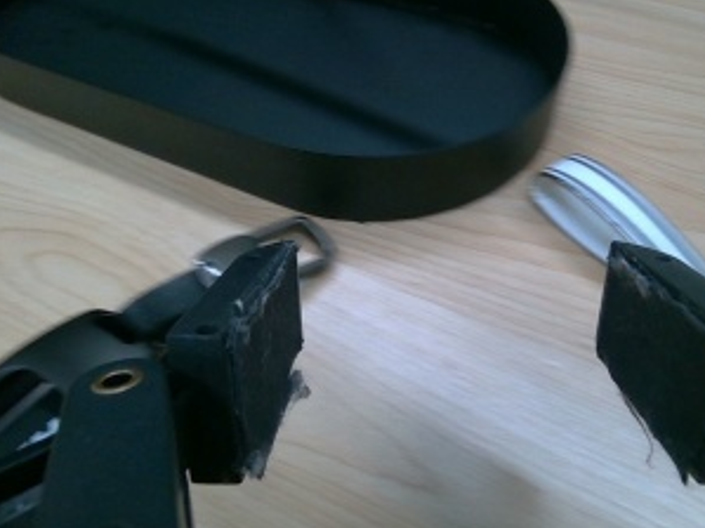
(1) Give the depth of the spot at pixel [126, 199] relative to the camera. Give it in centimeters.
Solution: 19.9 cm
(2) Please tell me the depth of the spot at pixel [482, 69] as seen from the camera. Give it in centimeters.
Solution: 23.1 cm
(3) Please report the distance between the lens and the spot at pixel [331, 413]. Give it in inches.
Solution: 5.6 in
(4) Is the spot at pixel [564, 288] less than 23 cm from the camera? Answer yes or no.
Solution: Yes
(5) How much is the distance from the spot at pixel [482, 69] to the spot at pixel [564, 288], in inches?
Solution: 4.8 in
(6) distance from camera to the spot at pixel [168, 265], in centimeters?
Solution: 17.8 cm
